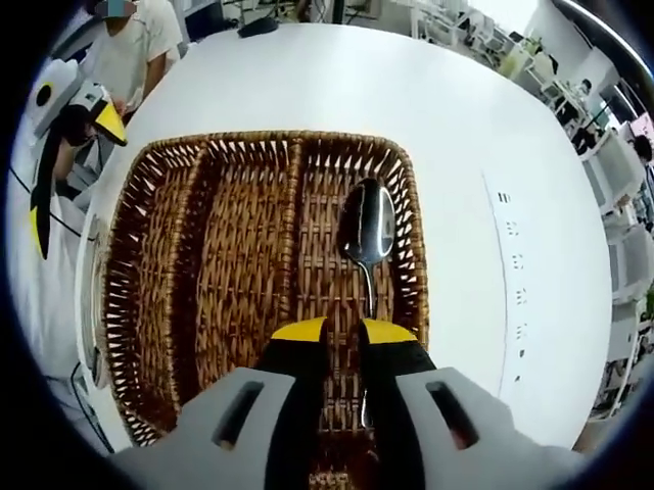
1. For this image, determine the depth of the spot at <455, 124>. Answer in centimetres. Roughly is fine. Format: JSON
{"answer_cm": 25}
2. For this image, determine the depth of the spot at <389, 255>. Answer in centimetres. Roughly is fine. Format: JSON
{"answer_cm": 16}
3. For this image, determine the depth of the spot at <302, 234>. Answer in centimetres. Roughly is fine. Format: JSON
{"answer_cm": 16}
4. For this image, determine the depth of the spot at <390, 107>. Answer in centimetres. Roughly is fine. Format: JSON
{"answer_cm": 24}
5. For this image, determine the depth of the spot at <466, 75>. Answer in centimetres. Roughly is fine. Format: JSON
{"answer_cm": 33}
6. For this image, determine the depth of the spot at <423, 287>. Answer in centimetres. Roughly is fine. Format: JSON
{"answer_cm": 12}
